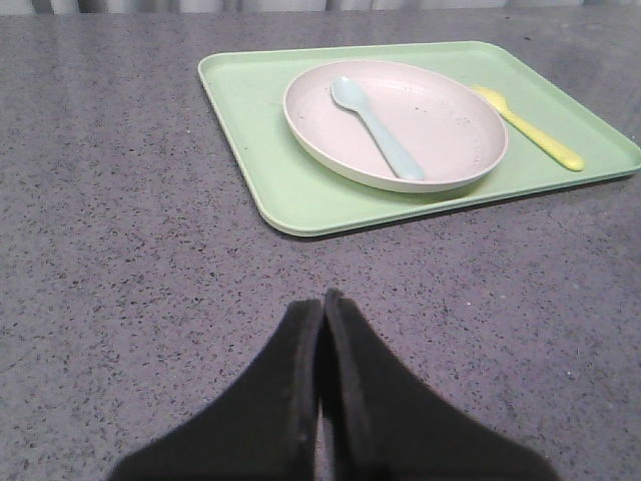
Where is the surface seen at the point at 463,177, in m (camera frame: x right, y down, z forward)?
(0.107, -0.030, 0.370)

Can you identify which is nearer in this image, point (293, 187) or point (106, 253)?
point (106, 253)

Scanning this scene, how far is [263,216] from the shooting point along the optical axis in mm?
342

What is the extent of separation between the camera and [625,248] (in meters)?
0.380

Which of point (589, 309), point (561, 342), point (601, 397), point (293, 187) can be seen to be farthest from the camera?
point (293, 187)

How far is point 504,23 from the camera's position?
70.8cm

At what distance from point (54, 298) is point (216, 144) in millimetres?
180

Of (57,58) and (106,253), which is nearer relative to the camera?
(106,253)

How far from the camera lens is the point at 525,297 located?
33.0cm

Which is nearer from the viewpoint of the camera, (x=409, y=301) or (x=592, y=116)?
(x=409, y=301)

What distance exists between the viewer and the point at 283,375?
82 mm

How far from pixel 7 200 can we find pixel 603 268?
16.64 inches

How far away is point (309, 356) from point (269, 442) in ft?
0.093

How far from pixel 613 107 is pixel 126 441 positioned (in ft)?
1.888

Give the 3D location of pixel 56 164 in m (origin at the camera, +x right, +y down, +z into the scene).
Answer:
(-0.198, -0.040, 0.370)

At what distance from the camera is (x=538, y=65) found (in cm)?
61.6

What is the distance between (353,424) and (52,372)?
0.237 m

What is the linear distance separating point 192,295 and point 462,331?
0.166m

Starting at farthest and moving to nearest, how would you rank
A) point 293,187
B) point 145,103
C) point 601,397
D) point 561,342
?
point 145,103 → point 293,187 → point 561,342 → point 601,397

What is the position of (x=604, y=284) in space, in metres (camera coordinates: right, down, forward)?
(0.200, 0.046, 0.349)

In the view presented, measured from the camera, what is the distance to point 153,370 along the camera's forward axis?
0.261m

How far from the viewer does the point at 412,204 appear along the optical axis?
1.255ft

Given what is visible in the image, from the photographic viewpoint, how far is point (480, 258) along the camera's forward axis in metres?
0.353
